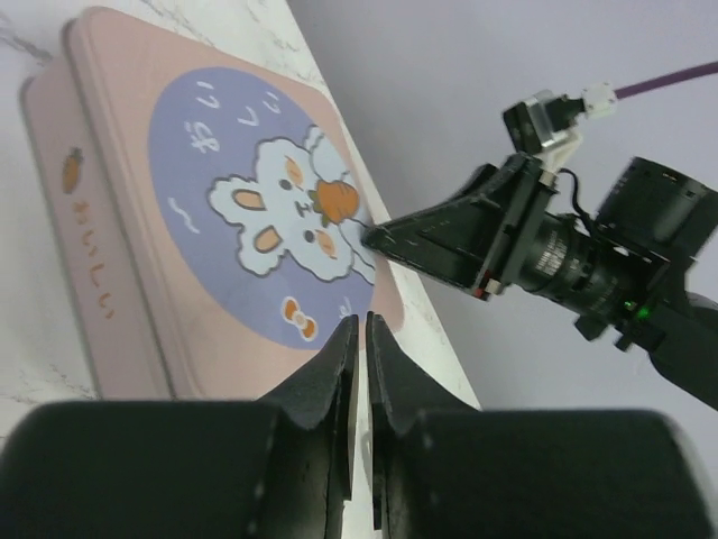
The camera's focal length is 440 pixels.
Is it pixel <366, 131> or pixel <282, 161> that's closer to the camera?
pixel <282, 161>
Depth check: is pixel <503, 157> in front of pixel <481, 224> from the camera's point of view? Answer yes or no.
no
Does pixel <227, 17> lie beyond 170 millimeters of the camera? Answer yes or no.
yes
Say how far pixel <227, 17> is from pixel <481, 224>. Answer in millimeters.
~252 millimeters
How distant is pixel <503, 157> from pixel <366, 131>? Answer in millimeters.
~157 millimeters
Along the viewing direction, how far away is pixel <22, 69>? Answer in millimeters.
~203 millimeters
